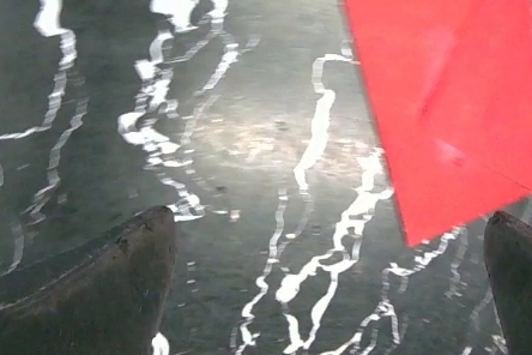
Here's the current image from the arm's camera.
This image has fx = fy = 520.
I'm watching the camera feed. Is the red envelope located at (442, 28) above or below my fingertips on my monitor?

Above

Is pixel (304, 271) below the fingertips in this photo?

Yep

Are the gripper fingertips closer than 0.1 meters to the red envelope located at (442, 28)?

Nope

